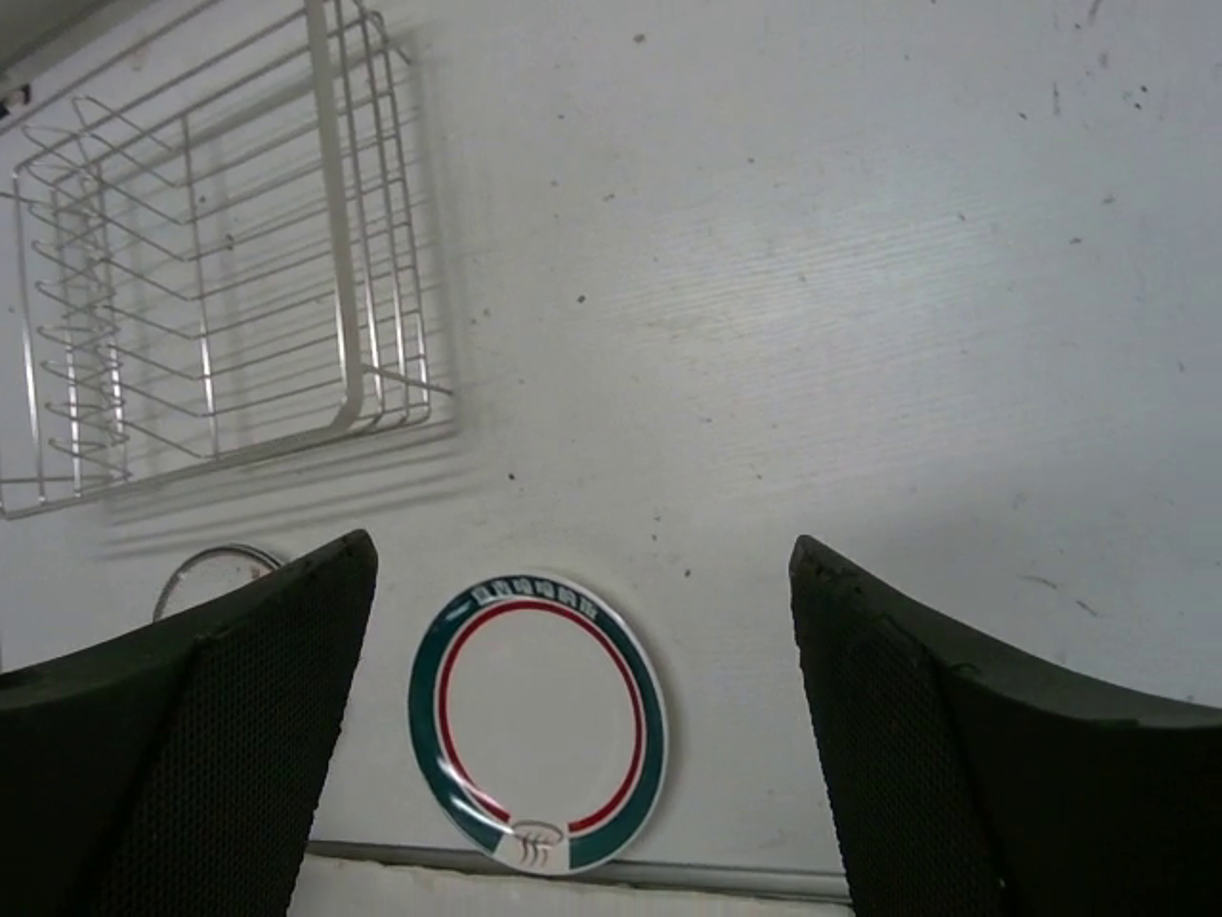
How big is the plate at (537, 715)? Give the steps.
True size: about 18.0 cm
Edges: (471, 587), (607, 859)
Apparent size = sqrt((607 - 471)^2 + (859 - 587)^2) = 304 px
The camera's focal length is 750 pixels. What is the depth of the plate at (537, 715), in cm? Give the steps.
Depth = focal length * true size / apparent size = 750 * 18.0 / 304 = 44.4 cm
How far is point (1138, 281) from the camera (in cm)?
33.7
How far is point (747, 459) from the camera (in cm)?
41.0
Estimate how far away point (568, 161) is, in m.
0.458
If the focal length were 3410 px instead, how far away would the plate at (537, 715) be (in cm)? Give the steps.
Depth = focal length * true size / apparent size = 3410 * 18.0 / 304 = 201.9 cm
